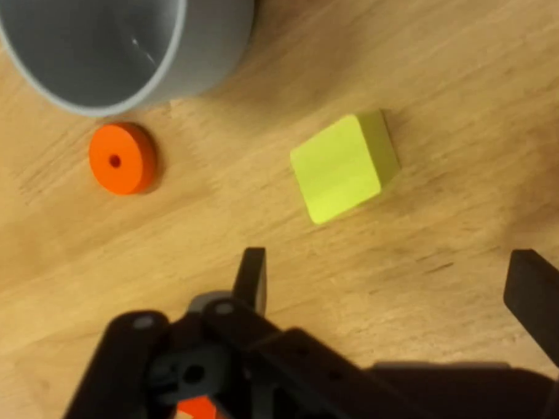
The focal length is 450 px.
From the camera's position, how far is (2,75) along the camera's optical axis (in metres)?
0.26

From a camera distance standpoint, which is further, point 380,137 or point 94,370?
point 380,137

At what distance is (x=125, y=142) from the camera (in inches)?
8.76

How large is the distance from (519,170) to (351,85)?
7.0cm

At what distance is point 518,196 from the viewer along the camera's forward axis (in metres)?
0.16

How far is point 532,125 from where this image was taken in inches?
6.03

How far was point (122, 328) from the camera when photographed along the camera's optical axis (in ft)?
0.35

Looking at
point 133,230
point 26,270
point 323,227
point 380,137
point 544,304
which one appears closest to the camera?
point 544,304

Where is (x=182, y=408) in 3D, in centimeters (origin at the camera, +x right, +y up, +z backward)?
(-4.8, -9.9, -22.5)

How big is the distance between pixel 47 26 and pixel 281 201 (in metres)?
0.12

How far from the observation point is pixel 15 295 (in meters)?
0.31

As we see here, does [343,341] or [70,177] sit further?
[70,177]

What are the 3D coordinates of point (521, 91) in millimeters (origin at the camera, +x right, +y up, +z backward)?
(84, 41, -152)

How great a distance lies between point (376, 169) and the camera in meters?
0.15

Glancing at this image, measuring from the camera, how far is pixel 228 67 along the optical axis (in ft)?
0.60

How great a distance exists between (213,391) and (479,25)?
0.474 ft

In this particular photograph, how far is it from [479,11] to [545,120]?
44 mm

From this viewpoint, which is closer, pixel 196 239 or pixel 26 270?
pixel 196 239

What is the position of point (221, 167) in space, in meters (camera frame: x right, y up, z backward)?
(-0.027, 0.020, -0.214)

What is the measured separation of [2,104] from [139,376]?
0.24 metres

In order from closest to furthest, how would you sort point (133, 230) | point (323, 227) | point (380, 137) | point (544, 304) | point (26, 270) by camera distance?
1. point (544, 304)
2. point (380, 137)
3. point (323, 227)
4. point (133, 230)
5. point (26, 270)

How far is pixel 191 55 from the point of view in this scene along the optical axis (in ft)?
0.49

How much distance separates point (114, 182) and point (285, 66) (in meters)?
0.11
